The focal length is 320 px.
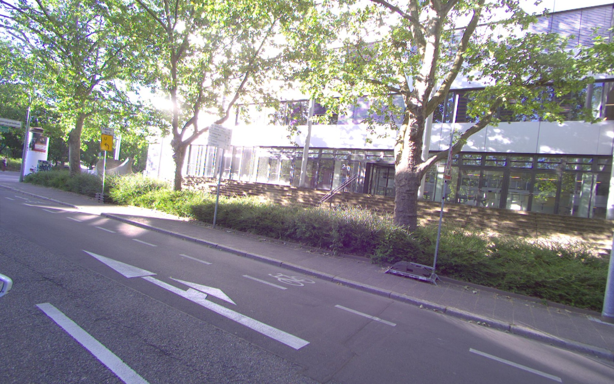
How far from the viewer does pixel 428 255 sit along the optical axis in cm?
781

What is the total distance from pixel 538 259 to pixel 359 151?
16556 millimetres

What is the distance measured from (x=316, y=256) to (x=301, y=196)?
34.0 feet

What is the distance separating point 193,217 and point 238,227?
2.53 metres

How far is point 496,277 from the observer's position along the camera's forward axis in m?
7.16

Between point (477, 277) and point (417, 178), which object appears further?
point (417, 178)

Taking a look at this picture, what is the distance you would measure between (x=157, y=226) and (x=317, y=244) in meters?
5.43

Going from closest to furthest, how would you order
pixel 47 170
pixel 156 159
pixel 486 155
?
pixel 486 155
pixel 47 170
pixel 156 159

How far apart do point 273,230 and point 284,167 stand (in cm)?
2059

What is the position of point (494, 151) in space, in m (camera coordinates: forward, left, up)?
(18.24, -10.76, 2.70)

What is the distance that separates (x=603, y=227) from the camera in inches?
484

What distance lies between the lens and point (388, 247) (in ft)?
26.9

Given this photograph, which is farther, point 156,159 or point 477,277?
point 156,159

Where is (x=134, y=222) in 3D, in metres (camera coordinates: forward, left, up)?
(10.87, 6.00, -0.72)

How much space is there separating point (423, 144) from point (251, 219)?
5992 millimetres

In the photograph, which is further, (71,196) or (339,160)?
(339,160)

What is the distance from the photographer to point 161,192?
14.4 meters

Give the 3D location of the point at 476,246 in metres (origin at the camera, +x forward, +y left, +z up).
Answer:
(7.86, -4.20, -1.10)

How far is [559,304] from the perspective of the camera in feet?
20.6

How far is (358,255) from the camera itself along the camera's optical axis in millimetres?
8686

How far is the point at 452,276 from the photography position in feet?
24.6

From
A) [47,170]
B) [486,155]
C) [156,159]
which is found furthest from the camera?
[156,159]

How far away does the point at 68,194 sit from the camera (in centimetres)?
1757
